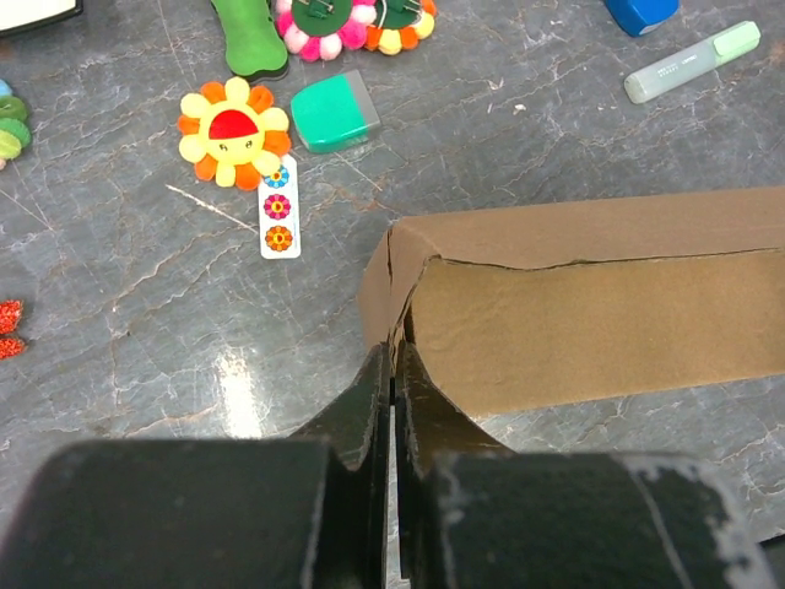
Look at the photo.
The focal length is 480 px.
Q: Find the true width of the pale green highlighter pen located at (726, 46). Report lengths in cm. Just the number.
A: 2.3
Q: The pale green highlighter pen located at (726, 46), length end to end? Report lengths in cm. Just the number.
A: 11.4
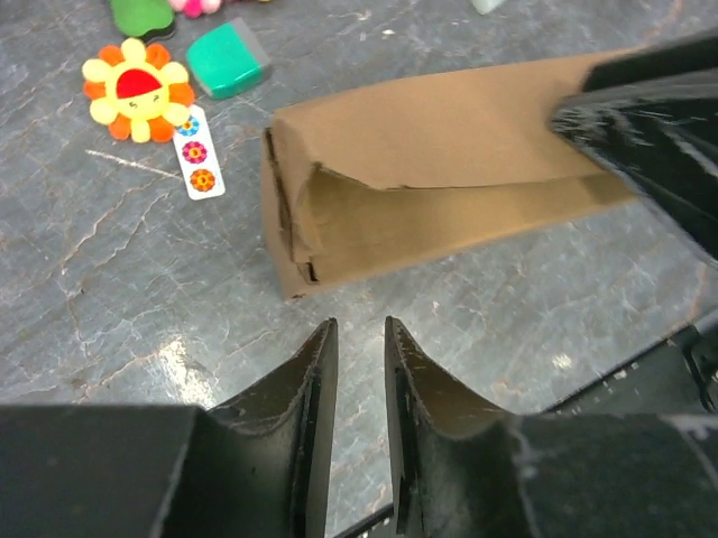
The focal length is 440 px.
Q: Find the true width of the teal block located at (228, 61). Report lengths in cm. Just the number.
A: 5.2
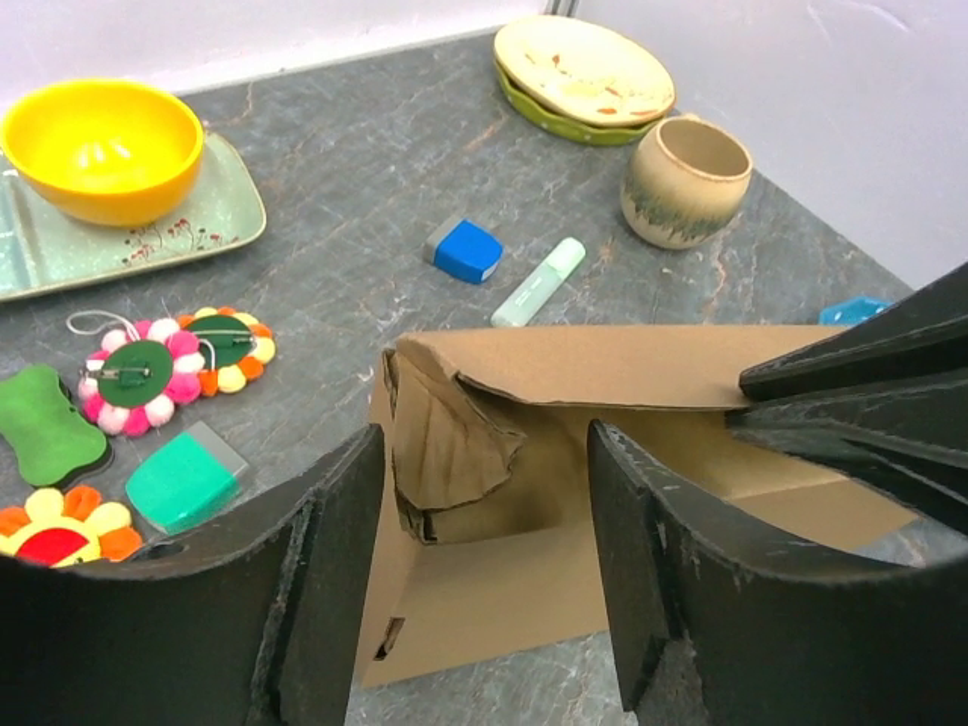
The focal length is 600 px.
Q: Find the true width of the tan mug located at (690, 170). Report lengths in cm. Just the number.
A: 9.7
